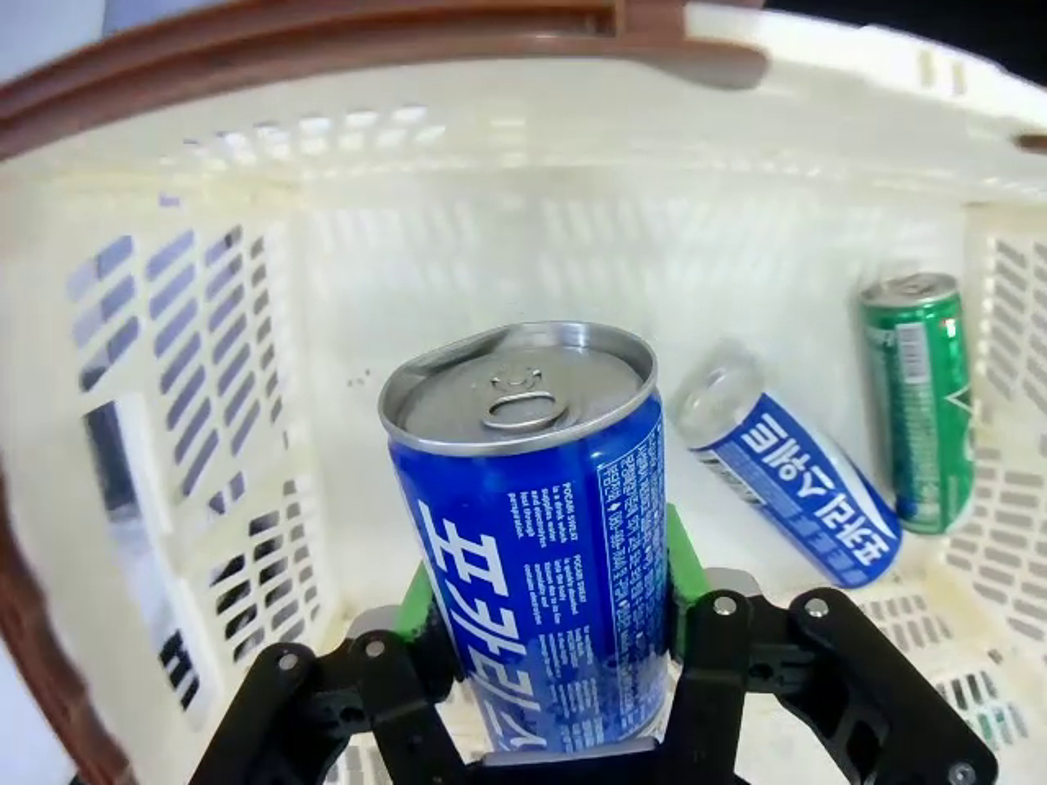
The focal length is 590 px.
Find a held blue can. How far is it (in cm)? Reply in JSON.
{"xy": [542, 540], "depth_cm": 9.8}
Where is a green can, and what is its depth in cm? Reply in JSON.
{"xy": [920, 401], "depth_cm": 24.1}
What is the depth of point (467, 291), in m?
0.272
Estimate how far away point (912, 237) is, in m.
0.259
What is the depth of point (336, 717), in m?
0.096
